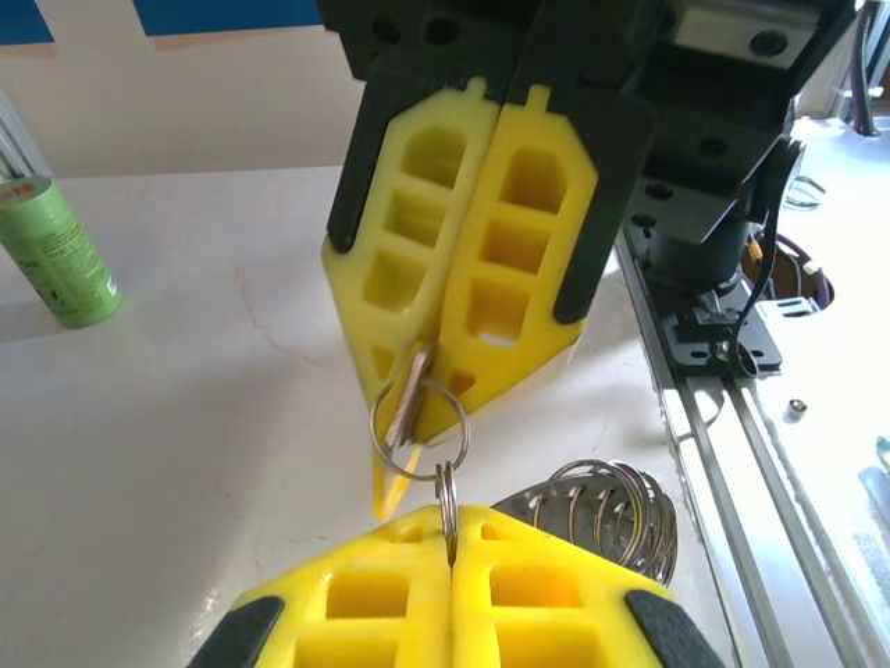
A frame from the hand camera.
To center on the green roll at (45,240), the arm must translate left.
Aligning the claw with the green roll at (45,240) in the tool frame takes 0.286 m to the left and 0.034 m down.
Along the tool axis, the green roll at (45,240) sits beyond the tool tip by 0.301 m.
